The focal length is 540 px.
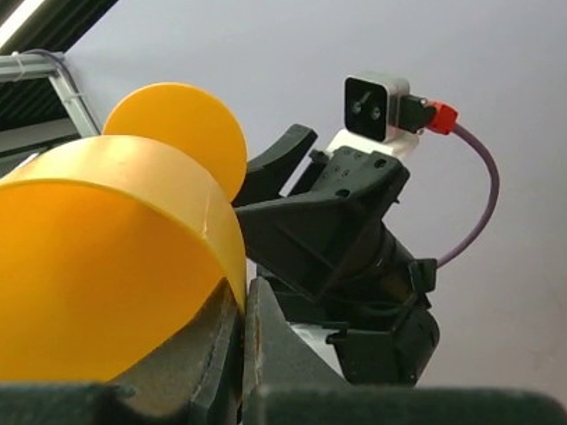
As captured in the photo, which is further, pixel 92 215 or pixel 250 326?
pixel 92 215

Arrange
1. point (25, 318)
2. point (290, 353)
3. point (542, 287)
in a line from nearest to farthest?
point (290, 353) < point (25, 318) < point (542, 287)

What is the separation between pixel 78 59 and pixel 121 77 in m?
0.097

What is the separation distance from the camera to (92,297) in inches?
6.16

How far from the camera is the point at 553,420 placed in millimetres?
33

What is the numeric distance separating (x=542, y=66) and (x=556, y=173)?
129mm

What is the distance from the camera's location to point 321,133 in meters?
0.775

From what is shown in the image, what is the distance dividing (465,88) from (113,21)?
558 mm

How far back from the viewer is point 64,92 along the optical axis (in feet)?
3.061

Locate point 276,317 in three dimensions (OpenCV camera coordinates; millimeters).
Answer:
(-2, 22, 112)

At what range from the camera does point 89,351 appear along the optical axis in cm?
15.6

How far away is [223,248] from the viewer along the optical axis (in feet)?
0.416

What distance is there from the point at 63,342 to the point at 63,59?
900 millimetres

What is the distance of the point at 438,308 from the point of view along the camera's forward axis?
78.4cm

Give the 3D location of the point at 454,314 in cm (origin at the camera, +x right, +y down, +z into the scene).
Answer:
(24.4, 14.5, 77.6)

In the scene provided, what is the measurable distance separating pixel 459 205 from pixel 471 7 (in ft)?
0.805

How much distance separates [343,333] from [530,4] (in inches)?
17.49

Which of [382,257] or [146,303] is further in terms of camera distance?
[382,257]

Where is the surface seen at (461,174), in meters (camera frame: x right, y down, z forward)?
(0.231, -0.049, 0.709)

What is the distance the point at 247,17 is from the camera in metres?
0.768

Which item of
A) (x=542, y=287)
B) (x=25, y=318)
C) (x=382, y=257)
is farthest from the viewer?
(x=542, y=287)

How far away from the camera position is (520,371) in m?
0.761

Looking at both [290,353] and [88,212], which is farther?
[88,212]
